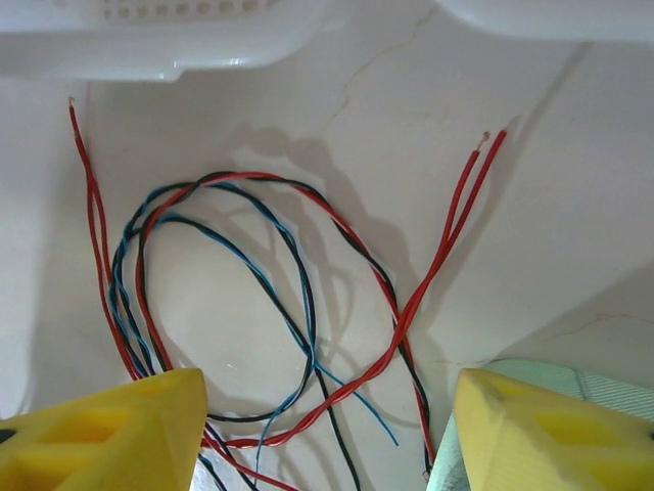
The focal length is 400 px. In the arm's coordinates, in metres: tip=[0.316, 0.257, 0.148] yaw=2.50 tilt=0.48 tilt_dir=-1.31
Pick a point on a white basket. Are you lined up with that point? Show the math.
White basket: pixel (105, 40)
Where the gripper would land: (424, 268)
Gap right in the image ≈ -0.093 m
Gap up in the image ≈ 0.094 m
Image right, in the arm's axes = (cos(yaw), sin(yaw)) = (cos(2.50), sin(2.50)) = (-0.801, 0.598)
Image up, in the arm's axes = (-sin(yaw), cos(yaw)) = (-0.598, -0.801)
Move = gap right × image right + gap up × image up = -0.093 × (-0.801, 0.598) + 0.094 × (-0.598, -0.801) = (0.018, -0.131) m
New position = tip + move = (0.316, 0.257) + (0.018, -0.131) = (0.334, 0.126) m
Length of the move = √(0.018² + (-0.131)²) = 0.132 m
Lined up (within 0.02 m)? 0.132 ≥ 0.02, so no
